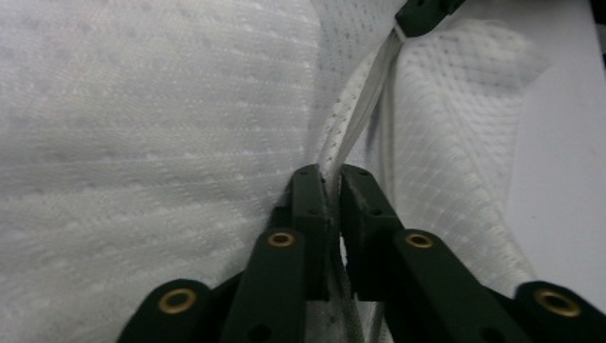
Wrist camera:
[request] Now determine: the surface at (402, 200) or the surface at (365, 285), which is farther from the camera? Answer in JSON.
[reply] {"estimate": "surface at (402, 200)"}
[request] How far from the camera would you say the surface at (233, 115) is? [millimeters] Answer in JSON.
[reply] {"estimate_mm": 111}
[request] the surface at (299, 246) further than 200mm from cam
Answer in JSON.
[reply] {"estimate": false}
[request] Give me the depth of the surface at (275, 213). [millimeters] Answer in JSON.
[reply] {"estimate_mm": 93}
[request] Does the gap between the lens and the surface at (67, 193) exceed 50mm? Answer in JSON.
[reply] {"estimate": true}
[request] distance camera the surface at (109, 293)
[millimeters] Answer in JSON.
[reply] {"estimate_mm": 84}
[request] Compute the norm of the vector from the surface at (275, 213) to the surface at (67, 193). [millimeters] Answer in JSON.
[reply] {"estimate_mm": 59}
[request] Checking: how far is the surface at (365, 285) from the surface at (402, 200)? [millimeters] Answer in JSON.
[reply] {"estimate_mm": 49}
